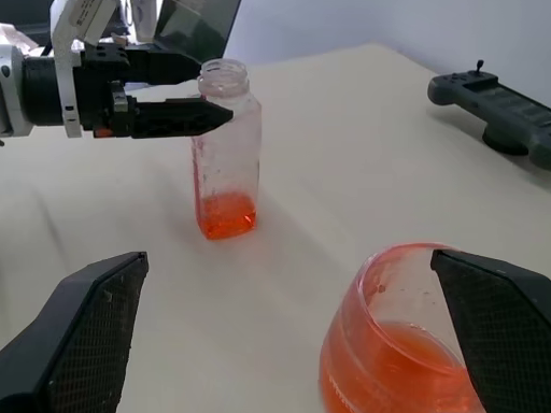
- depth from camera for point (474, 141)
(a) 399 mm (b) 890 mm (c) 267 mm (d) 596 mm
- d
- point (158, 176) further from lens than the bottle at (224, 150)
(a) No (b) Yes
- b
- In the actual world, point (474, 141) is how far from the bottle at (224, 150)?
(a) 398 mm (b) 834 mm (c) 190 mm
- a
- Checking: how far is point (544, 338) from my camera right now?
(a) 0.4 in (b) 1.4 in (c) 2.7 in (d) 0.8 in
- c
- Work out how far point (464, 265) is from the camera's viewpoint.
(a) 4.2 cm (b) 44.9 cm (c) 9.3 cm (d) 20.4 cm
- c
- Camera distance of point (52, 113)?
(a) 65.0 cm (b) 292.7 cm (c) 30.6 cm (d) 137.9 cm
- c
